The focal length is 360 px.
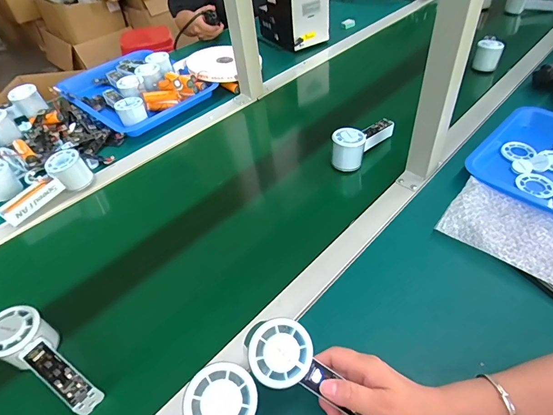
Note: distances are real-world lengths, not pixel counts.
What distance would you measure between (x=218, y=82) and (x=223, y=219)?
315mm

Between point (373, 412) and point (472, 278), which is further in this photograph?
point (472, 278)

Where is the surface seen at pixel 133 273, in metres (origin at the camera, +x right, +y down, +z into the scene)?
(-0.283, 0.131, 0.736)

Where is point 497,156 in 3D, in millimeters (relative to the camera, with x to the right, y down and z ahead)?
(394, -92, 618)

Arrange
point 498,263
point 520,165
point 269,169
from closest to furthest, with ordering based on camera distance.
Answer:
point 498,263 < point 520,165 < point 269,169

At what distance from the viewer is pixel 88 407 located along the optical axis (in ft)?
1.307

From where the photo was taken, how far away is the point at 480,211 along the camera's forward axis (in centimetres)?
51.4

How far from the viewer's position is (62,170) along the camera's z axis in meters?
0.631

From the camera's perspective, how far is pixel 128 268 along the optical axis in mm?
732

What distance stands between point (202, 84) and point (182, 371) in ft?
1.997

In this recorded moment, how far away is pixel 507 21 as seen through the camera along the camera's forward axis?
111.5cm

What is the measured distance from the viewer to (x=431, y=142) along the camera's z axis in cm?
54.2

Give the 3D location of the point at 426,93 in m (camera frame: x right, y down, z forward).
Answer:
(0.212, -0.162, 0.495)

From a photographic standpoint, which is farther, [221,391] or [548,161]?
[548,161]

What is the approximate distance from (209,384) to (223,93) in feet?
2.306

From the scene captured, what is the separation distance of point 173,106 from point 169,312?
1.449 ft

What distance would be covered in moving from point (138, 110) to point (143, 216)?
8.68 inches

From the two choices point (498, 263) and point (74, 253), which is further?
point (74, 253)

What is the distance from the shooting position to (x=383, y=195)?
0.592 metres

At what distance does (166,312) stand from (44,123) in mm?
476

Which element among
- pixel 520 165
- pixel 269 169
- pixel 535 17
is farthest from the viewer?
pixel 535 17

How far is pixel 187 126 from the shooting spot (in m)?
0.786

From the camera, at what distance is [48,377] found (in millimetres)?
403
